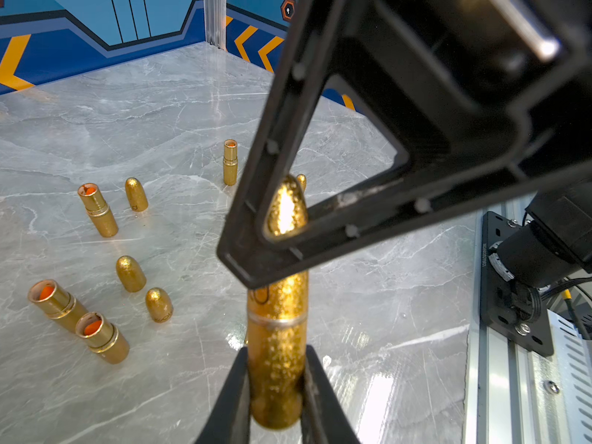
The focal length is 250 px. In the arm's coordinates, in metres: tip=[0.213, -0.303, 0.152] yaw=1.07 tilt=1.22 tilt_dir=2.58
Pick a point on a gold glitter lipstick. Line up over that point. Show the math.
Gold glitter lipstick: pixel (278, 346)
Spot straight below the gripper: (278, 358)
Offset right in the picture ≈ -0.005 m
Offset up in the picture ≈ -0.004 m
Picture right, in the arm's axes = (cos(yaw), sin(yaw)) = (cos(1.07), sin(1.07)) = (0.480, 0.877)
Picture up, in the arm's axes = (-sin(yaw), cos(yaw)) = (-0.877, 0.480)
Move = offset right × picture right + offset up × picture up = -0.005 × (0.480, 0.877) + (-0.004) × (-0.877, 0.480) = (0.001, -0.006) m
Goal = tip + move = (0.213, -0.303) + (0.001, -0.006) = (0.214, -0.309) m
Distance to move = √(0.001² + (-0.006)²) = 0.006 m
Lined up already (within 0.02 m)? 0.006 < 0.02, so yes
